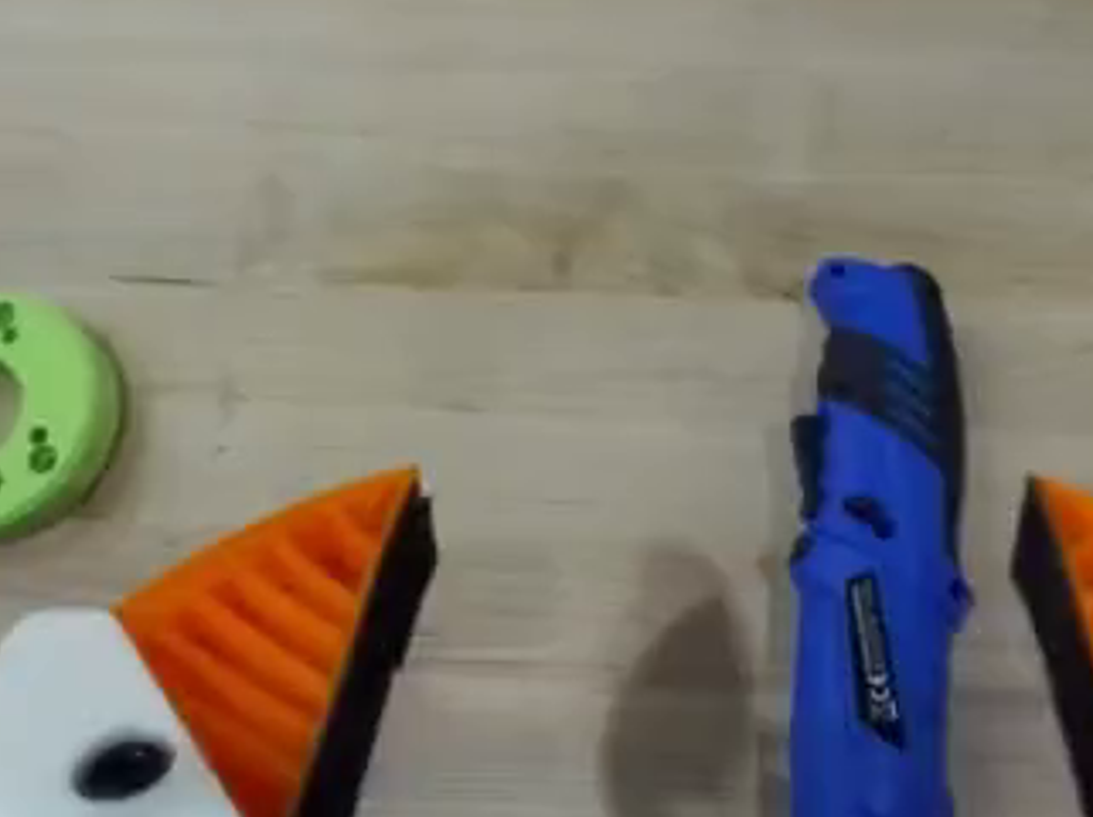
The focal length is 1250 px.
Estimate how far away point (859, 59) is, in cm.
47.1
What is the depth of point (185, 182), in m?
0.472
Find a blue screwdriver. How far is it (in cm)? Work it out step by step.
Position in the image: (880, 451)
Edges: (798, 633), (951, 633)
Apparent size = 951 - 798 = 153 px
True size: about 4.6 cm
Distance = focal length * true size / apparent size = 1250 * 4.6 / 153 = 37.6 cm
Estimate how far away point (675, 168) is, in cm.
46.2
